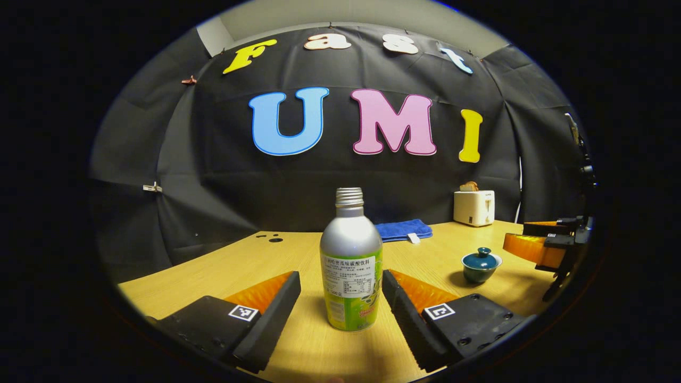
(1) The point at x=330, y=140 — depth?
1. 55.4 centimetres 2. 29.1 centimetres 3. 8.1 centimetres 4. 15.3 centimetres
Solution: 1. 55.4 centimetres
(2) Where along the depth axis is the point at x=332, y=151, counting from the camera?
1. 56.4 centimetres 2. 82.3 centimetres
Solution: 1. 56.4 centimetres
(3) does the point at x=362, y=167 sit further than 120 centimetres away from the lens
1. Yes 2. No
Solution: 2. No
